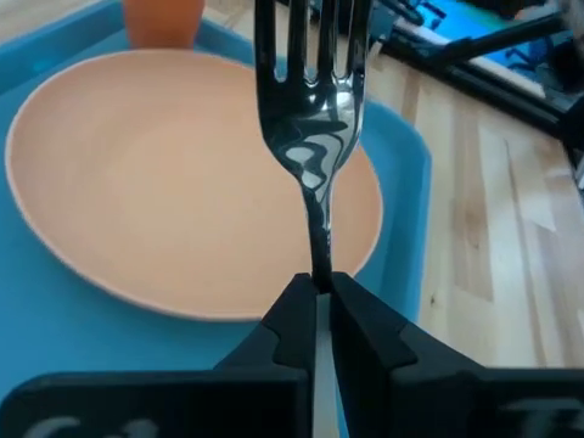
Report the depth value at the plate seen at x=172, y=183. I need it in m.
0.291 m.
Compare pixel x=218, y=268 with pixel x=358, y=194: which one is closer to the camera?
Pixel x=218, y=268.
distance camera pixel x=368, y=226
I need it in m.
0.290 m.
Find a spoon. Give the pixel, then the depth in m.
Not in this picture.
which one closer to camera, pixel x=296, y=206 or the fork?
The fork.
